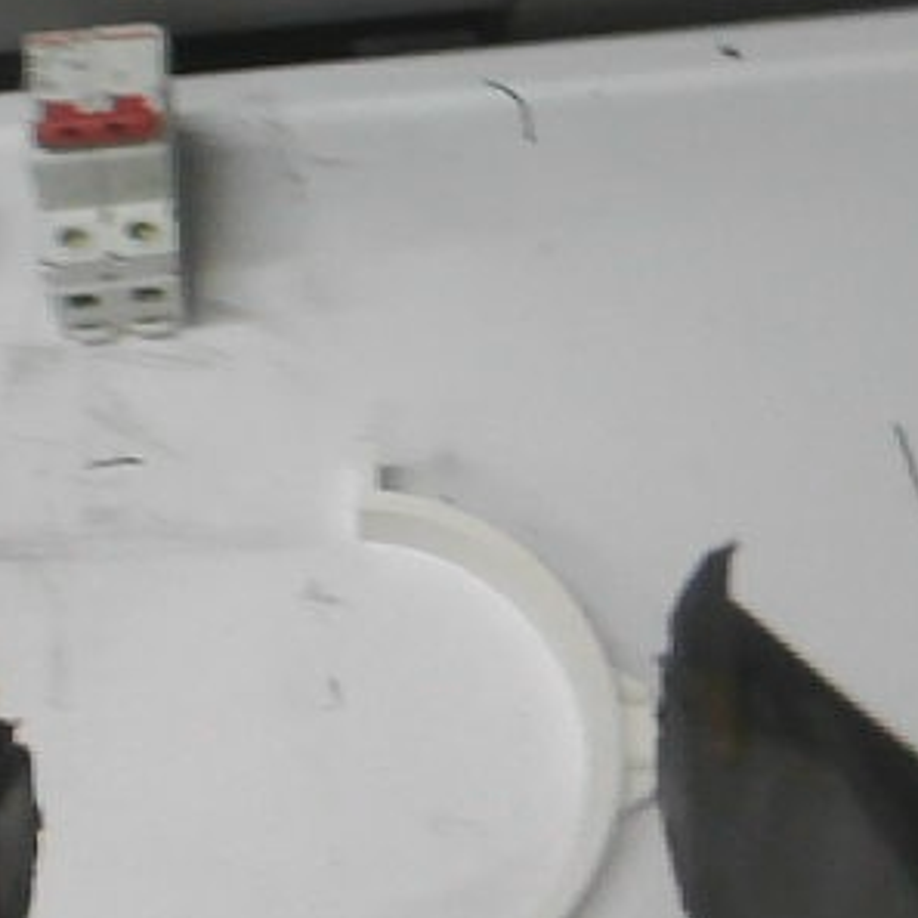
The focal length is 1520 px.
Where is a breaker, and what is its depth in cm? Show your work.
Position in the image: (100, 85)
Endpoints: (94, 28), (116, 333)
Size in the image = sqrt((116 - 94)^2 + (333 - 28)^2) = 306 px
Actual size ≈ 8.4 cm
Depth = focal length * actual size / size in the image = 1520 * 8.4 / 306 = 41.7 cm
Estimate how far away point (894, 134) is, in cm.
46.4
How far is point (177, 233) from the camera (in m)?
0.405
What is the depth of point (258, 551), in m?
0.394
